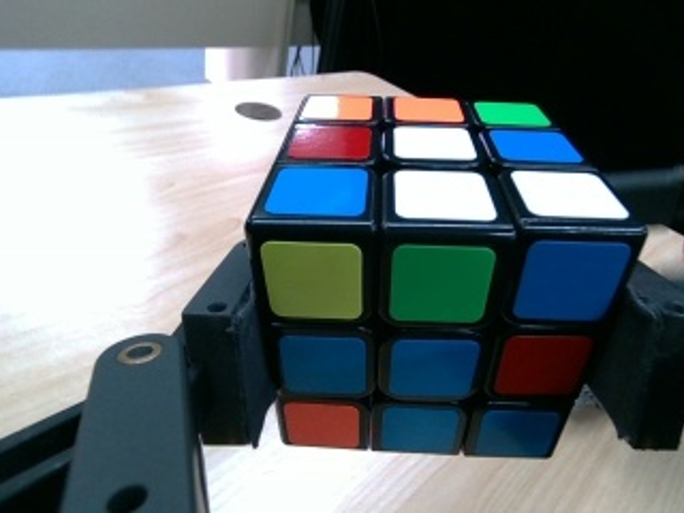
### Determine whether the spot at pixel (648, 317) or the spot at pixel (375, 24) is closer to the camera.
spot at pixel (648, 317)

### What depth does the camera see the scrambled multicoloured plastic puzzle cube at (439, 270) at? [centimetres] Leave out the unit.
7.2

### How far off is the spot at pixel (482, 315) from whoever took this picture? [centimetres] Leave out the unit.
7.6

